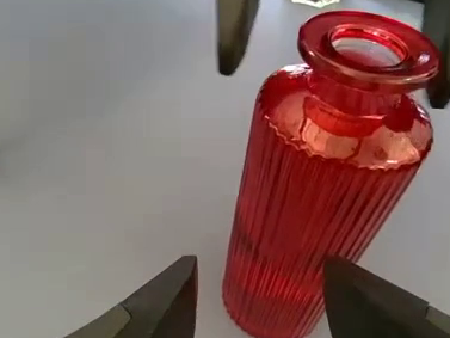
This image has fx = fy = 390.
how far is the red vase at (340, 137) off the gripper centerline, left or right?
right by 0.8 in
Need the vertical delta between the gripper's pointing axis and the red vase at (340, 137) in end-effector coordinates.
up by 1.5 in
